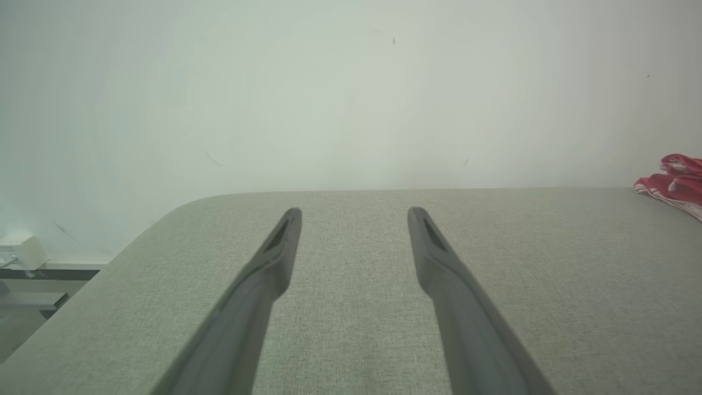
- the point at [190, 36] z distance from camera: 49.7cm
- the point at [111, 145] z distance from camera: 58.7cm
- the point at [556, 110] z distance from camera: 57.5cm
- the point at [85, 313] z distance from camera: 25.7cm
